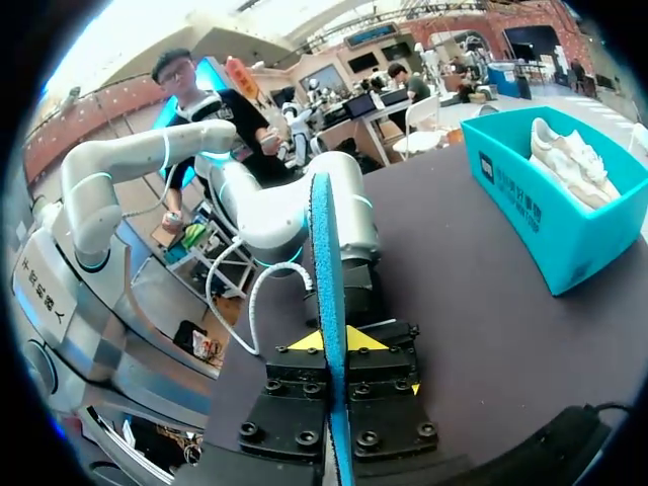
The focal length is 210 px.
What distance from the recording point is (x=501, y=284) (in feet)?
0.783

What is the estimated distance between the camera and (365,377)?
0.074 m

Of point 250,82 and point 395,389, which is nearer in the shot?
point 395,389

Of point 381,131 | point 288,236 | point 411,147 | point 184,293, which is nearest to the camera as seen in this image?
point 288,236

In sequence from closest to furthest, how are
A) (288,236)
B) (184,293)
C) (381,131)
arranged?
(288,236) → (184,293) → (381,131)

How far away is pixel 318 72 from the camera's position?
507.0 cm

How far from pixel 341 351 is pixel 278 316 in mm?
382

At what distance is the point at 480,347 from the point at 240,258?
2.273 m

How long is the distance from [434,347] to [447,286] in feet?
0.321

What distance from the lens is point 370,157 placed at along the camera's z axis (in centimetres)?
205.9

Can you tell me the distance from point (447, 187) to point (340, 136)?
2.010 m

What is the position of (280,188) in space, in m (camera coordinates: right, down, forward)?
(-0.092, -0.095, 0.319)

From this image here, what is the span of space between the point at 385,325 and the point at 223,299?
2023 millimetres

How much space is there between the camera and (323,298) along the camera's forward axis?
0.078 meters

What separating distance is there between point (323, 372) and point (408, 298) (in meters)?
0.266

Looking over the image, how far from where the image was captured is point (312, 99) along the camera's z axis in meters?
3.459

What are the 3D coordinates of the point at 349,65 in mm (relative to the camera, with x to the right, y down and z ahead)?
(328, -5628, 4723)

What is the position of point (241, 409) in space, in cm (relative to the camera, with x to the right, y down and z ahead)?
(-18.5, 30.4, 28.6)

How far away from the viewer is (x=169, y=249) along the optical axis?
155.2cm

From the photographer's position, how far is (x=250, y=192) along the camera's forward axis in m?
0.391

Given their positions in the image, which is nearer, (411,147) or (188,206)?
(411,147)

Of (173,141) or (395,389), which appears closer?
(395,389)

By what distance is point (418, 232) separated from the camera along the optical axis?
1.308 ft
